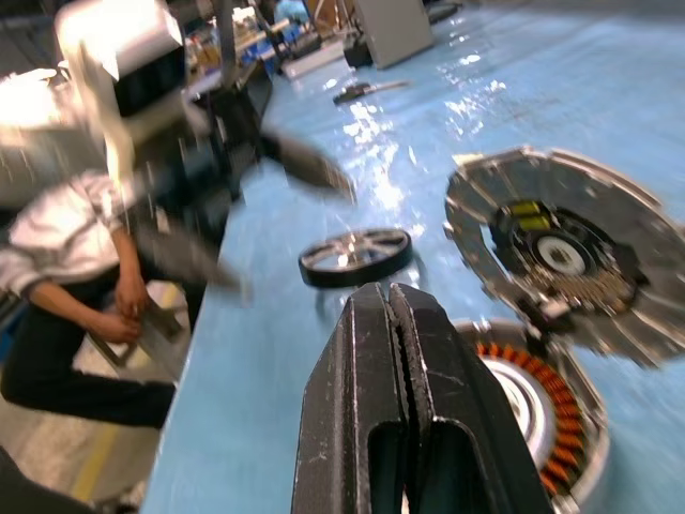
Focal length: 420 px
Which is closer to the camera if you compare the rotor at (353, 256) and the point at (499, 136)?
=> the rotor at (353, 256)
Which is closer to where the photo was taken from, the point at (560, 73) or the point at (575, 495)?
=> the point at (575, 495)
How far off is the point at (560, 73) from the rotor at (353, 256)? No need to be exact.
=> ~373 millimeters
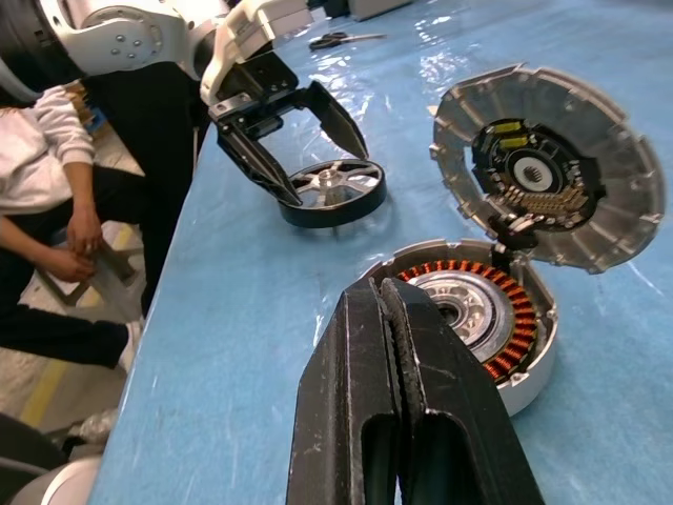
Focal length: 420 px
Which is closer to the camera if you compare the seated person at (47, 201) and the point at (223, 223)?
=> the point at (223, 223)
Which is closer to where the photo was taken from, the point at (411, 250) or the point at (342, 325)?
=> the point at (342, 325)
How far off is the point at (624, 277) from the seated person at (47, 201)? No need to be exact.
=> ~1251 millimeters
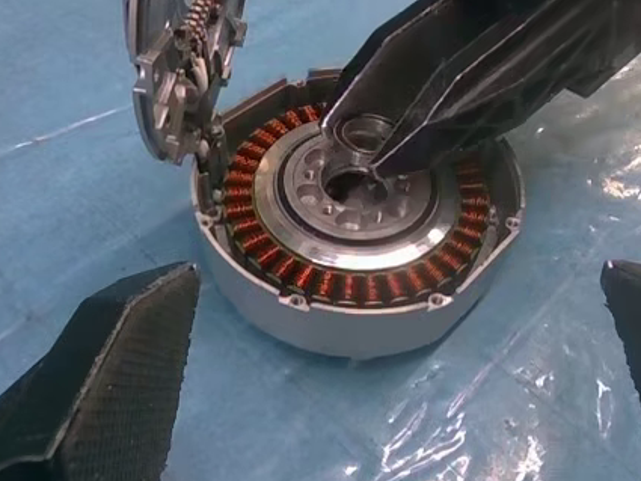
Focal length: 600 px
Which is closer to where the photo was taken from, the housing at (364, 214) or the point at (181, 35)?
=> the point at (181, 35)
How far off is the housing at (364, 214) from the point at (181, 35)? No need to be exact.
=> ~66 millimeters
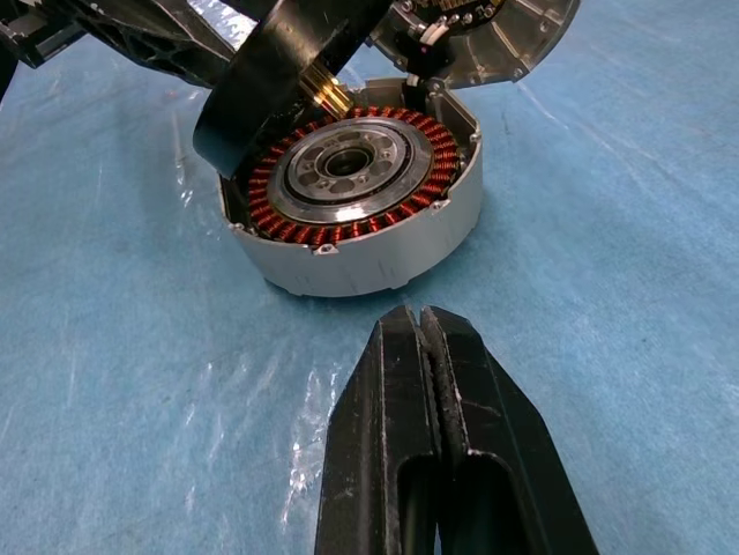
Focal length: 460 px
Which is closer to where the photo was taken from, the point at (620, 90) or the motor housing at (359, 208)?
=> the motor housing at (359, 208)
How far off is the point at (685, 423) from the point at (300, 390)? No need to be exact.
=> ~96 millimeters
